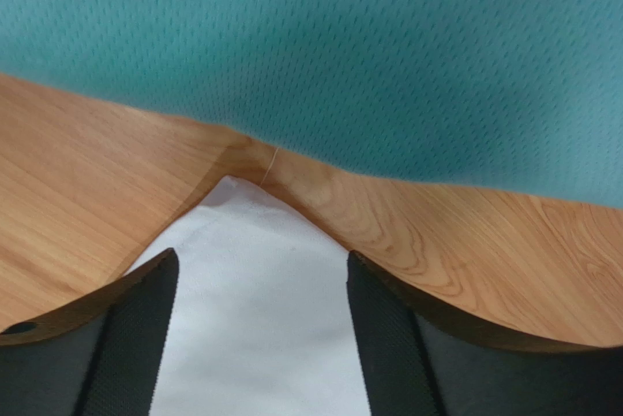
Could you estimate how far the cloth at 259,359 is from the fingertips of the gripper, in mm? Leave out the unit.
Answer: 111
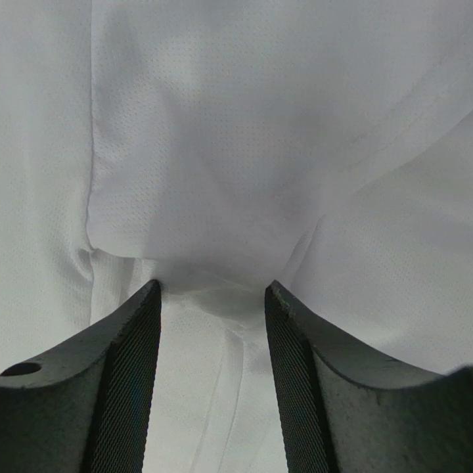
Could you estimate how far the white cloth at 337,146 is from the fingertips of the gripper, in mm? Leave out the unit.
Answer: 63
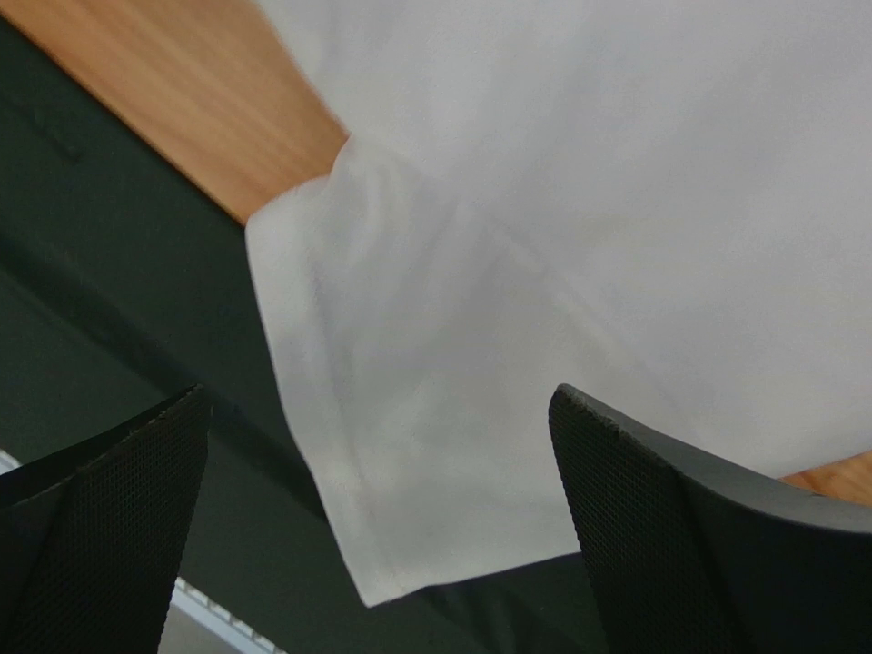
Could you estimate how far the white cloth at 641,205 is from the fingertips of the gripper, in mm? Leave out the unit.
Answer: 108
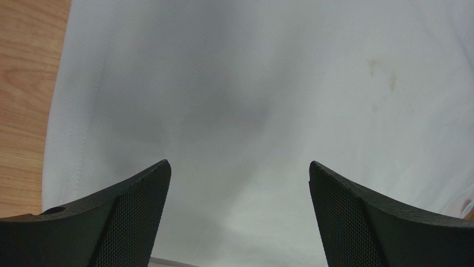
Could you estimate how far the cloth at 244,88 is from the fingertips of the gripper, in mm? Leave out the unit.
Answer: 55
